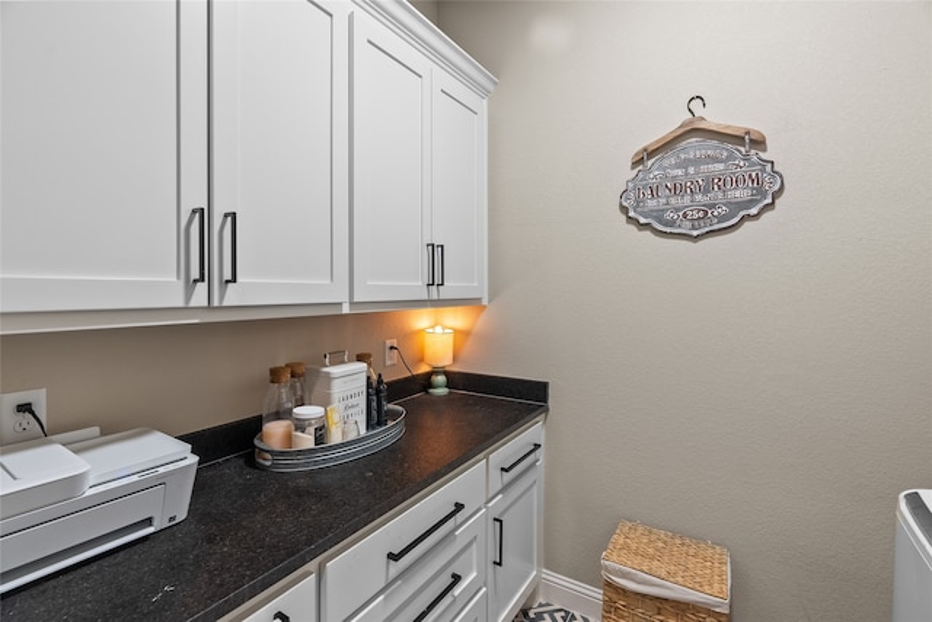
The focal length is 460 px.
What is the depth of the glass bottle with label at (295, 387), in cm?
145.7
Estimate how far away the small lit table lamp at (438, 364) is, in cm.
213.9
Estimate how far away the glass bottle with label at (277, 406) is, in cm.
138.2
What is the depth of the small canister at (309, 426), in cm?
131.0
